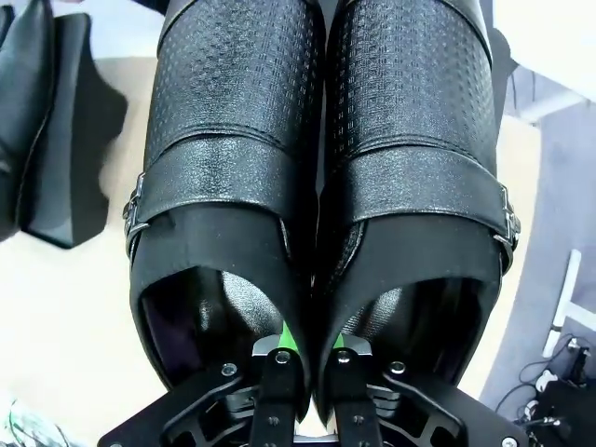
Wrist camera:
Operator: I'd like the distance from the camera to the surface at (376, 193). In centimetres, please. Roughly is fine. Don't use digits.
Robot: Ten centimetres.
Operator: Need the closer of the surface at (378, 163) and the surface at (60, 295) to the camera.
Robot: The surface at (378, 163).
Operator: What's the camera's distance to the surface at (397, 266), in centimetres? Roughly is fine. Don't use digits.
Robot: Nine centimetres.
Operator: Report the depth value at the surface at (583, 295). In centimetres, please. Roughly is fine. Don't use digits.
Robot: One hundred seven centimetres.
Operator: Work out how far the surface at (263, 30) is from the camera's viewpoint. In centimetres, please. Roughly is fine. Don't use digits.
Robot: Twelve centimetres.
Operator: How far away does the surface at (74, 253) sit from the point where this was shot, in centimetres? Roughly is fine. Don't use digits.
Robot: Thirty-nine centimetres.
Operator: How far is it from the surface at (60, 295) over to the surface at (378, 163), in centimetres? Roughly is fine. Don't use digits.
Robot: Forty-eight centimetres.
